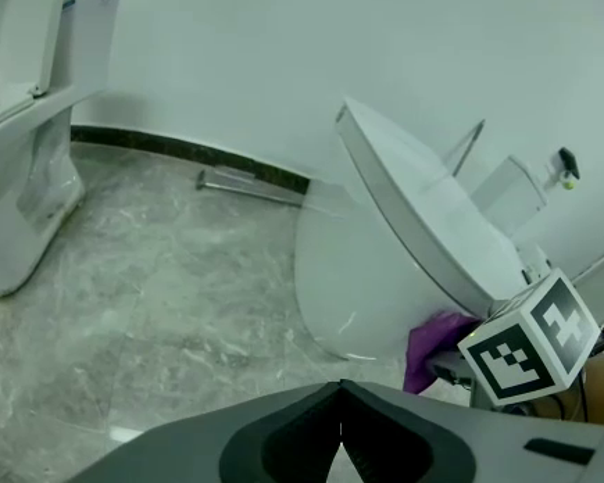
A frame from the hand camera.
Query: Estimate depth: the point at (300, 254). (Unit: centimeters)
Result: 68
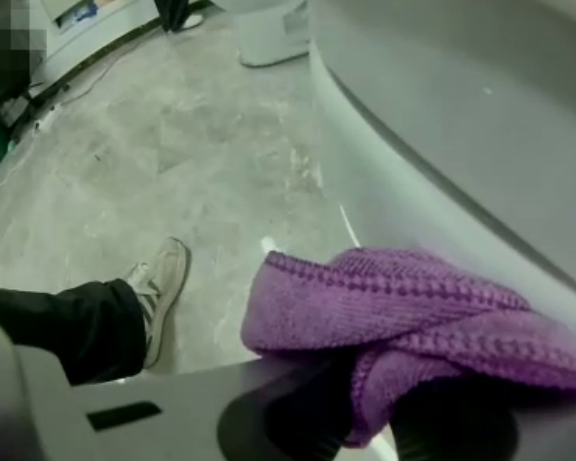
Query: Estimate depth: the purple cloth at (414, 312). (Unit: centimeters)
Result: 7
